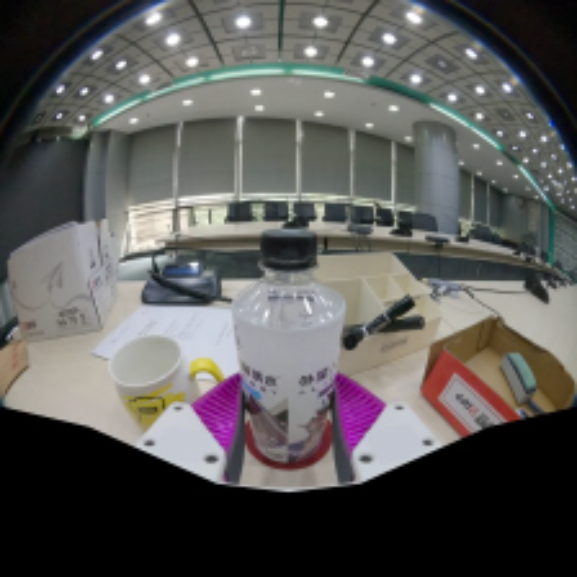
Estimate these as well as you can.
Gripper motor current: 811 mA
Does point (x=191, y=179) lie beyond 9.2 m of the camera? (yes/no)
=> no
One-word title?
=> Bottle
Is point (x=416, y=173) or is the yellow cup at (x=160, y=379) the farther one from the camera?
=> point (x=416, y=173)
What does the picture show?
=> A gripper is around a black-capped bottle on a table in a large meeting room, with a mug and boxes nearby.
Could you check if point (x=179, y=199) is closer to the camera than 2 m? (yes/no)
=> no
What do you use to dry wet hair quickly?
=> A hair dryer
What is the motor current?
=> The gripper motor current is 811 mA.
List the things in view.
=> Bottle, mug, boxes, papers, desk organizer, chairs, blinds, ceiling lights
How far off is point (x=264, y=101) from whoever took this picture? No need to be exact.
=> 3.2 m
